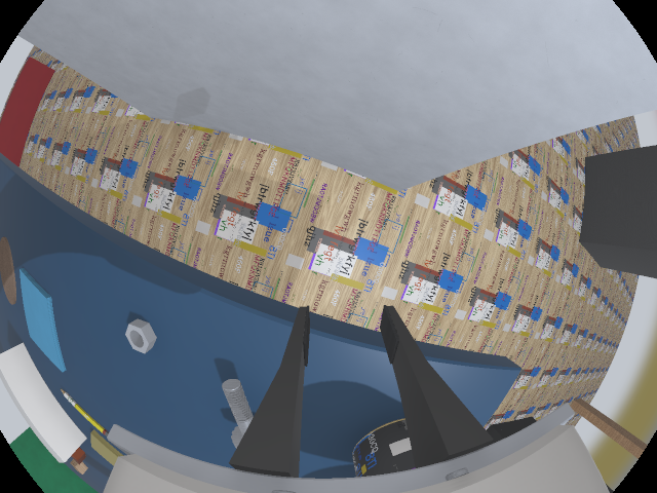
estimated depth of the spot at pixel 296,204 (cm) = 72
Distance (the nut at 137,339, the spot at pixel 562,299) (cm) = 170
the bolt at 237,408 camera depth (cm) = 11
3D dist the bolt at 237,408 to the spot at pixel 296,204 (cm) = 66
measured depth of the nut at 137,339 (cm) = 11
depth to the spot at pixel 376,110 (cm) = 32
